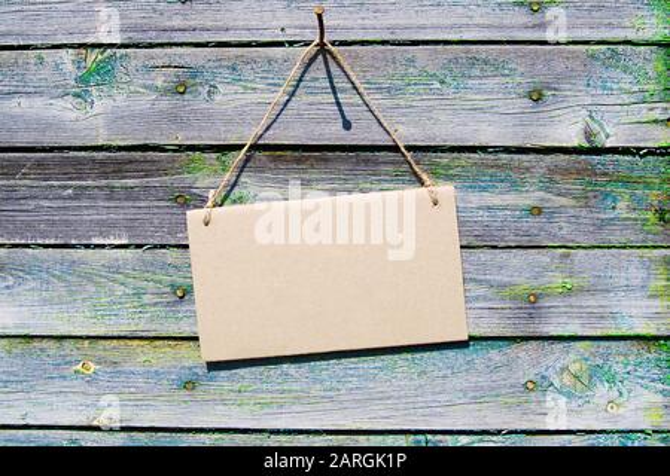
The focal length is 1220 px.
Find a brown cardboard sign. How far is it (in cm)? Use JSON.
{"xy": [328, 275], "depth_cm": 133.3}
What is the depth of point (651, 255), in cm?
134.3
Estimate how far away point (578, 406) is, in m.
1.369
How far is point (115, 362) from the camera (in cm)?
138.6
